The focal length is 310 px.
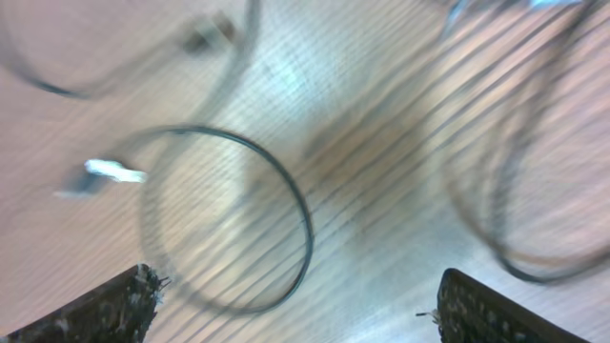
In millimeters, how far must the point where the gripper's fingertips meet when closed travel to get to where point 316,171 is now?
98

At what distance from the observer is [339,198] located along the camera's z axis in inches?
7.39

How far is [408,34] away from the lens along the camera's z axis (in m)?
0.168

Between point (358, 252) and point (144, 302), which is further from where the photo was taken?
point (358, 252)

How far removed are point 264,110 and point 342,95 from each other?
0.152 feet

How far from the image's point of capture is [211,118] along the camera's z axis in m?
0.187

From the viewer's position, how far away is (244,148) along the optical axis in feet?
0.616

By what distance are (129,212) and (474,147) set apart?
0.715ft

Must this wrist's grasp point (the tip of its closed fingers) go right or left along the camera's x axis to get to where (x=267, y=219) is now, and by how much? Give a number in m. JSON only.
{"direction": "left", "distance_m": 0.022}

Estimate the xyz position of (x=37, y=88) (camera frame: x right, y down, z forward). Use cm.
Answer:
(-16.7, -5.2, 19.4)

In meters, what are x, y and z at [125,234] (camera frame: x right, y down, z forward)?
(-0.119, 0.044, 0.207)

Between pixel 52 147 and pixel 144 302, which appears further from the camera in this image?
pixel 52 147

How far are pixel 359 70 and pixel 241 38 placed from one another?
0.229ft

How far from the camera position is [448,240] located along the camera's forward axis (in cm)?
18.6

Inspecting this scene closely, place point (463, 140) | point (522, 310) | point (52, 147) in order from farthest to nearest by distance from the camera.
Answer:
point (52, 147) > point (463, 140) > point (522, 310)

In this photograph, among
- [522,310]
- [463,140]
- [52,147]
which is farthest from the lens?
[52,147]

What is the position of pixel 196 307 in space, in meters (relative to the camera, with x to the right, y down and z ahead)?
(-0.072, 0.094, 0.211)

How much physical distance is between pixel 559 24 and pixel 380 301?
184 mm

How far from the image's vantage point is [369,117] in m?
0.178

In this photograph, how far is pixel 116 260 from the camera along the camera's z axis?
0.211 m

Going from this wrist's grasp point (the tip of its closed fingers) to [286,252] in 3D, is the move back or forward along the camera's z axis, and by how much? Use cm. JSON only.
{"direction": "forward", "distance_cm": 10.3}

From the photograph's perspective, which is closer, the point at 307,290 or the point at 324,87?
the point at 324,87

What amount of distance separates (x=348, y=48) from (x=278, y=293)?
0.158 metres

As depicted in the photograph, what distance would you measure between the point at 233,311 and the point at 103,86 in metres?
0.167

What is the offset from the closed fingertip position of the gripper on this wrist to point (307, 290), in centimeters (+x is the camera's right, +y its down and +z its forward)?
(0.3, 4.3, 10.6)

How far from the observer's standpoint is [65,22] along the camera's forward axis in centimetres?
18.5

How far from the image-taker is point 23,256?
0.715ft
